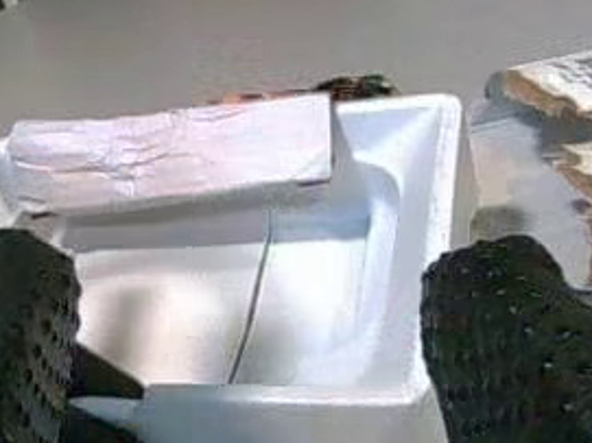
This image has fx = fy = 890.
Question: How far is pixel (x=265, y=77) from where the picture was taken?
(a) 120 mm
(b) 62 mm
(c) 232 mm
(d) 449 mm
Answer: (d)

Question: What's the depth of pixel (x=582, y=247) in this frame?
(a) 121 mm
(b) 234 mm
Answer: (b)

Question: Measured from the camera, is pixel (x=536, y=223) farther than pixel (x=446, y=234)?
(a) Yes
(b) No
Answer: (a)

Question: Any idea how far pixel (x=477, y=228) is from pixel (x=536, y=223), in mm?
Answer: 16 mm

